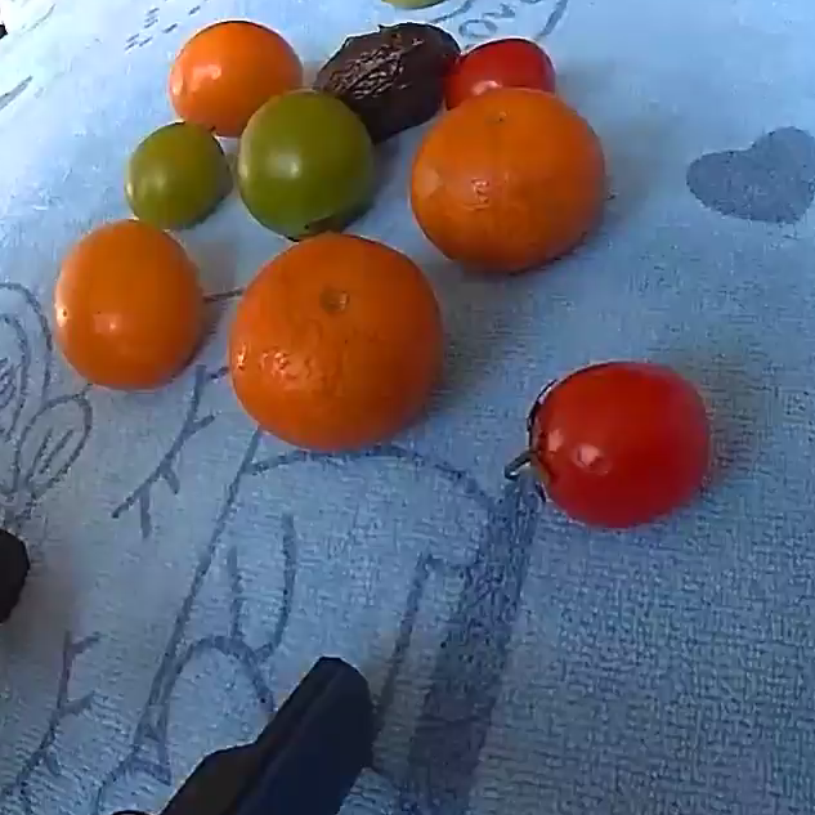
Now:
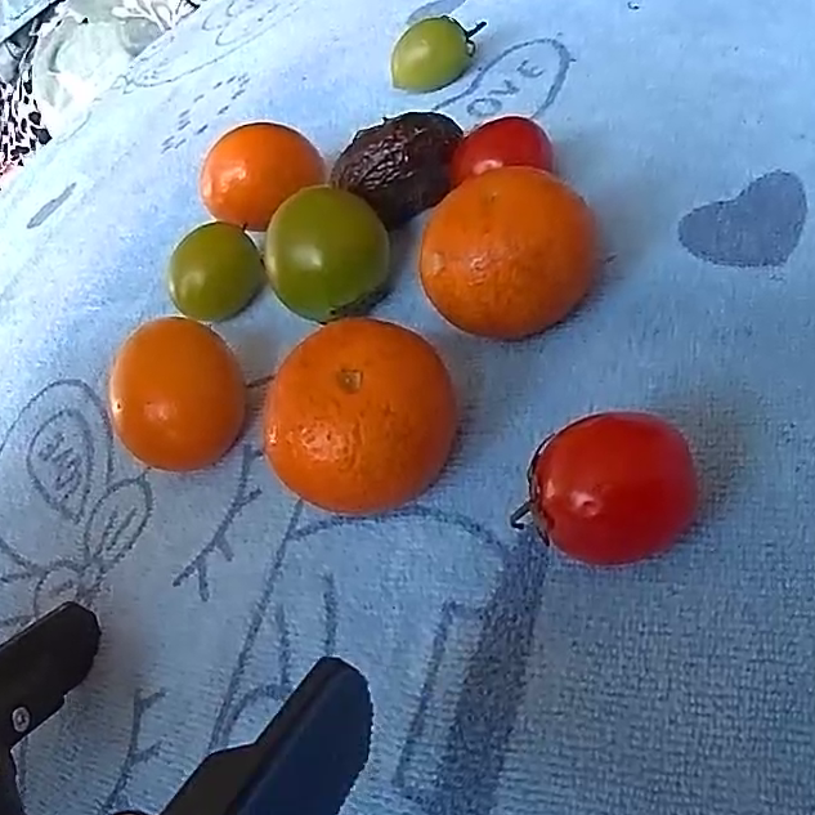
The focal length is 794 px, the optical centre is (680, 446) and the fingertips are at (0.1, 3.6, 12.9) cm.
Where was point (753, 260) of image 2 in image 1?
[765, 216]
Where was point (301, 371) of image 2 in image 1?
[280, 288]
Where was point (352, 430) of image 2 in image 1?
[333, 358]
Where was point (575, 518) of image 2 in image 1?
[581, 474]
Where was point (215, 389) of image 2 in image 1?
[172, 302]
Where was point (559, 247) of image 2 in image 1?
[567, 178]
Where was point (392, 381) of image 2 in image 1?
[379, 307]
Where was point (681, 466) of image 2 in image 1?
[694, 427]
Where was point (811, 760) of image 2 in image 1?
out of view
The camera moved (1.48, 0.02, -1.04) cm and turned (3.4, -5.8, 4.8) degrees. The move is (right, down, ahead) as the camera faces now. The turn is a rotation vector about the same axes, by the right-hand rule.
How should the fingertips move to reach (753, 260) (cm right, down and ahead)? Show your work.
In image 1: (765, 216)
Lens distortion: small
With the camera's turn undone = (765, 216) rotated by (-3.4, 5.8, -4.8) degrees = (828, 254)
Parallax in x = 828 - 753 = 75 px
Pixels from centre = 828 - 680 = 148 px
Depth = (focal length * move right - pixels from centre * move ahead) / parallax = (794 * 1.48 - 148 * (-1.04)) / 75 = (1175.12 - (-153.92)) / 75 = 1329.04 / 75 = 17.7 cm
Right of the camera = (x - centre x) * depth / focal length = (753 - 680) * 17.7 / 794 = 1.6 cm
Down from the camera = (y - centre y) * depth / focal length = (260 - 446) * 17.7 / 794 = -4.1 cm
From the fingertips = (right, down, depth) - fingertips = (1.6, -4.1, 17.7) - (0.1, 3.6, 12.9) = (1.5, -7.7, 4.8) cm
If I closed now, would that point be between the fingertips? no
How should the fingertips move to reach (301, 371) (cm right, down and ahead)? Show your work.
In image 1: (280, 288)
Lens distortion: too large to triangulate
Depth ≈ 13.7 cm
Right of the camera ≈ -7.1 cm
Down from the camera ≈ -1.4 cm
From the fingertips = (right, down, depth) - fingertips = (-7.1, -1.4, 13.7) - (0.1, 3.6, 12.9) = (-7.2, -5.0, 0.8) cm
If I closed now, would that point be between the fingertips? no
